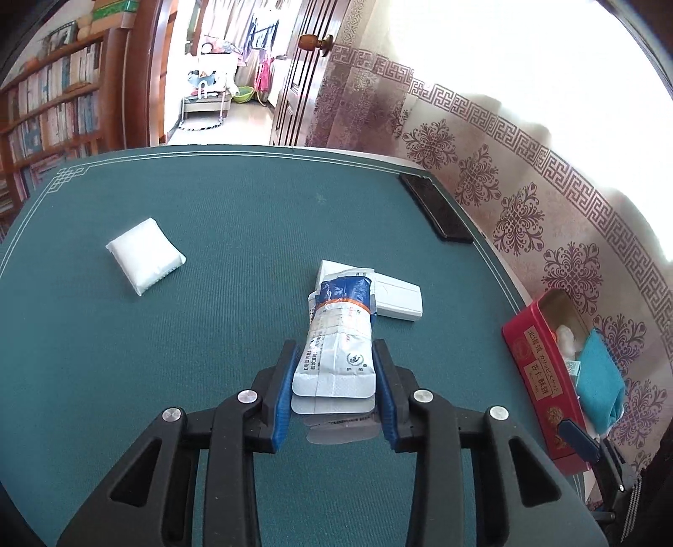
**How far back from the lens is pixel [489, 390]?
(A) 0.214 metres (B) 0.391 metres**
A

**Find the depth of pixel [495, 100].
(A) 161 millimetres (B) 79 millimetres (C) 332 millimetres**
C

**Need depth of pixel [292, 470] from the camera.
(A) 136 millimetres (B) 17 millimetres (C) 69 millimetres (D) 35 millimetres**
A

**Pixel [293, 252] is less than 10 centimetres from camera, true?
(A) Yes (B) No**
B

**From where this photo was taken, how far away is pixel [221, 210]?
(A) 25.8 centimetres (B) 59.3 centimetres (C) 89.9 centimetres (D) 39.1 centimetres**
A

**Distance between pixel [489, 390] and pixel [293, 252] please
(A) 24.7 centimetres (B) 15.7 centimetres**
A

